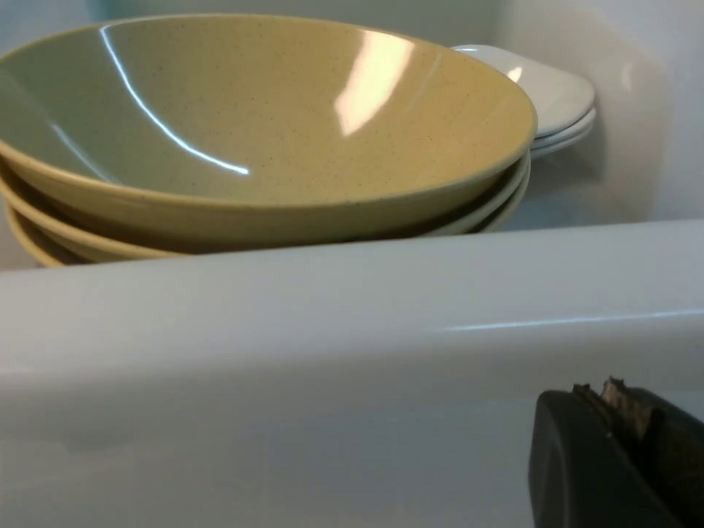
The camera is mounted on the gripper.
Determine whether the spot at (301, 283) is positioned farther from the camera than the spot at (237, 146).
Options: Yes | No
No

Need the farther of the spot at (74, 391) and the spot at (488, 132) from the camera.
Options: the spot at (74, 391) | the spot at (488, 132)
the spot at (488, 132)

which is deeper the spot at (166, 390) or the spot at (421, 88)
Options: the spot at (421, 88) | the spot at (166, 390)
the spot at (421, 88)

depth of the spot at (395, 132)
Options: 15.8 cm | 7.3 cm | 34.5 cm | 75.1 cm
34.5 cm

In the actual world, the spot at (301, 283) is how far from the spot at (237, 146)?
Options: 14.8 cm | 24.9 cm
24.9 cm

